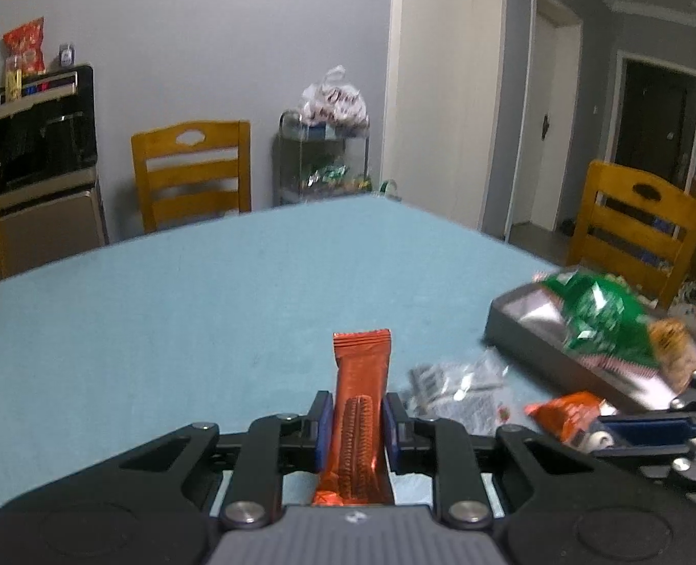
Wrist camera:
Does the camera see the long orange-red snack bar seen at <360, 378> from a shorter distance than the point at <87, 286>?
Yep.
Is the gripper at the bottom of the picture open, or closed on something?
Closed on a packet
Work out which of the point at <477, 64> and the orange packet seen at <567, 413> is closer to the camera.
The nearer one is the orange packet seen at <567, 413>.
Checking: how far is the orange packet seen at <567, 413> from the blue table seen at <169, 337> (mm)?
Estimated: 334 mm.
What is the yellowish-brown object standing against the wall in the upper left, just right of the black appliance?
A wooden chair
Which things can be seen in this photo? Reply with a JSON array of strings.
["robot gripper", "long orange-red packet", "clear plastic wrapper", "small orange packet", "grey box", "green packet", "blue table", "wooden chairs", "wire shelf", "plastic bag", "black appliance", "doors"]
How far does the blue table seen at <169, 337> lie from the point of view of this shot (mm)?
Close to 324 mm.
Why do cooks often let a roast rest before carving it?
Resting helps the meat keep more of its juices when it is cut.
